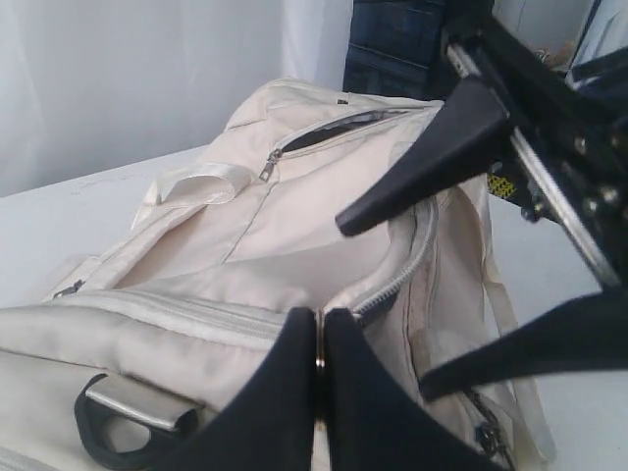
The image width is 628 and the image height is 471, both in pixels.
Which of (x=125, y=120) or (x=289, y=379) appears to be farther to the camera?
(x=125, y=120)

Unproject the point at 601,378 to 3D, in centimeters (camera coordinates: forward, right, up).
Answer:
(45.6, 26.9, -15.4)

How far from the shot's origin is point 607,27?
1.781 meters

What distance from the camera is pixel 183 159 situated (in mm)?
802

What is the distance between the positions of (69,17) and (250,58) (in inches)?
11.76

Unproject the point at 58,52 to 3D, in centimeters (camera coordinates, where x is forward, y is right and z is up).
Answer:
(65.6, -34.2, 21.7)

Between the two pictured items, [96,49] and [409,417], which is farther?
[96,49]

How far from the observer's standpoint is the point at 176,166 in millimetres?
776

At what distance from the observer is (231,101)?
34.36 inches

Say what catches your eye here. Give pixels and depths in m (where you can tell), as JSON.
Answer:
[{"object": "side pocket zipper", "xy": [334, 128]}, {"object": "dark buckle", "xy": [128, 418]}, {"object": "table", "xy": [59, 226], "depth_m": 0.598}]

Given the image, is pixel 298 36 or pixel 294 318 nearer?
pixel 294 318

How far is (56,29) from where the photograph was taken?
2.102ft

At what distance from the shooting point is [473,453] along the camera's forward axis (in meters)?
0.062

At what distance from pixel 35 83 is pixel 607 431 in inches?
29.77

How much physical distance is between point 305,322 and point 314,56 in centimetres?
90.1

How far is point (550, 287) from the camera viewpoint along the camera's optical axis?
581 mm

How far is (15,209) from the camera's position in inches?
24.56
